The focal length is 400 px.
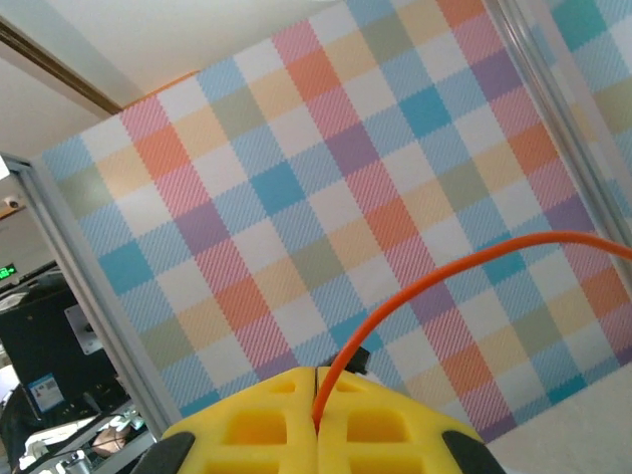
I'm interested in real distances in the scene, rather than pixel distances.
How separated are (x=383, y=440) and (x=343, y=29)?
2.896 ft

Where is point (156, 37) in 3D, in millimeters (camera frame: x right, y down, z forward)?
(-972, -1217, 2382)

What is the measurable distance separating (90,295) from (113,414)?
288 millimetres

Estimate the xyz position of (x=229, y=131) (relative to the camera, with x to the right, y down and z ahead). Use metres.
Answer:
(-0.178, -0.217, 0.805)

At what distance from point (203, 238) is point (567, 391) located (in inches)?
33.11

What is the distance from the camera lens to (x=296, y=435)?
62 mm

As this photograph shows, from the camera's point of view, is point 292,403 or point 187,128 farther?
point 187,128

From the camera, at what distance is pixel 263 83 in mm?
809

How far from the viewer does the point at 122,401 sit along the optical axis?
0.874 m

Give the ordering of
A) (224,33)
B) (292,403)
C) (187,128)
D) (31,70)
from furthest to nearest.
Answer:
(224,33) > (31,70) > (187,128) > (292,403)

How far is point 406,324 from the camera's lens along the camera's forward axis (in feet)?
2.698

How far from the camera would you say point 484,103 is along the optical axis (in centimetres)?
83.7

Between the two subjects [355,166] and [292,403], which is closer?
[292,403]

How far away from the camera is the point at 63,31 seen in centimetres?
204.1

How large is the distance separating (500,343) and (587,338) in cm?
19.6

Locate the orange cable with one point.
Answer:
(445, 271)

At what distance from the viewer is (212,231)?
802 mm

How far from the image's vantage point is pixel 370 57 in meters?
0.823
